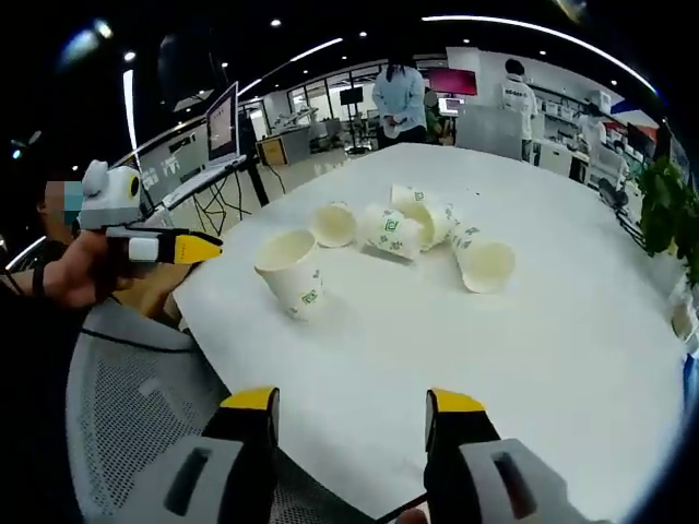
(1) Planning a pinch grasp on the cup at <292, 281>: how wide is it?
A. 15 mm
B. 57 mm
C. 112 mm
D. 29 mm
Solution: B. 57 mm
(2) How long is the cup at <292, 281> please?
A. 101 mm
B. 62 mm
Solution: A. 101 mm
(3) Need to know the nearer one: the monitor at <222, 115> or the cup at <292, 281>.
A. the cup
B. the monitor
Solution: A. the cup
